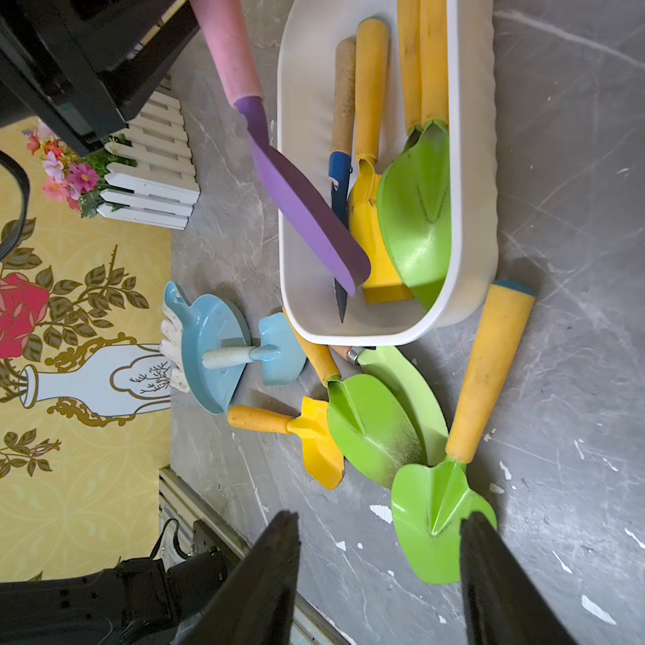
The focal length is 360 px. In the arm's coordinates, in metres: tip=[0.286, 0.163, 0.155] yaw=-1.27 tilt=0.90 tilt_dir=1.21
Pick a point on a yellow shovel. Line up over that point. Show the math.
Yellow shovel: pixel (324, 458)
Spot straight below the gripper: (568, 431)
Gap right in the image ≈ -0.211 m
Gap up in the image ≈ -0.058 m
Image right, in the arm's axes = (cos(yaw), sin(yaw)) = (cos(-1.27), sin(-1.27)) = (0.296, -0.955)
Image up, in the arm's axes = (-sin(yaw), cos(yaw)) = (0.955, 0.296)
Move = gap right × image right + gap up × image up = -0.211 × (0.296, -0.955) + (-0.058) × (0.955, 0.296) = (-0.118, 0.184) m
Target = tip + move = (0.286, 0.163) + (-0.118, 0.184) = (0.168, 0.347) m
Length of the move = √((-0.118)² + 0.184²) = 0.219 m
Lined up before the move (within 0.02 m)? 0.219 ≥ 0.02, so no
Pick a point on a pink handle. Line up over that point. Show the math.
Pink handle: pixel (234, 41)
Spot straight below the gripper: (568, 431)
Gap right in the image ≈ -0.093 m
Gap up in the image ≈ 0.175 m
Image right, in the arm's axes = (cos(yaw), sin(yaw)) = (cos(-1.27), sin(-1.27)) = (0.296, -0.955)
Image up, in the arm's axes = (-sin(yaw), cos(yaw)) = (0.955, 0.296)
Move = gap right × image right + gap up × image up = -0.093 × (0.296, -0.955) + 0.175 × (0.955, 0.296) = (0.140, 0.141) m
Target = tip + move = (0.286, 0.163) + (0.140, 0.141) = (0.426, 0.304) m
Length of the move = √(0.140² + 0.141²) = 0.199 m
Lined up before the move (within 0.02 m)? 0.199 ≥ 0.02, so no
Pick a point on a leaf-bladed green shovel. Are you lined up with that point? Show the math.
Leaf-bladed green shovel: pixel (435, 500)
Spot straight below the gripper: (568, 431)
Gap right in the image ≈ -0.072 m
Gap up in the image ≈ -0.049 m
Image right, in the arm's axes = (cos(yaw), sin(yaw)) = (cos(-1.27), sin(-1.27)) = (0.296, -0.955)
Image up, in the arm's axes = (-sin(yaw), cos(yaw)) = (0.955, 0.296)
Move = gap right × image right + gap up × image up = -0.072 × (0.296, -0.955) + (-0.049) × (0.955, 0.296) = (-0.068, 0.054) m
Target = tip + move = (0.286, 0.163) + (-0.068, 0.054) = (0.218, 0.217) m
Length of the move = √((-0.068)² + 0.054²) = 0.087 m
Lined up (within 0.02 m)? 0.087 ≥ 0.02, so no
